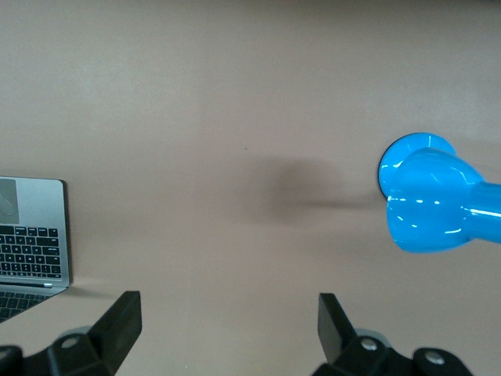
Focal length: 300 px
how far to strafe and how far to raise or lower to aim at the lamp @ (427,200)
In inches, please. right by 7.7 in and up by 1.2 in
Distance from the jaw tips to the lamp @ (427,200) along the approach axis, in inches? 6.0 in
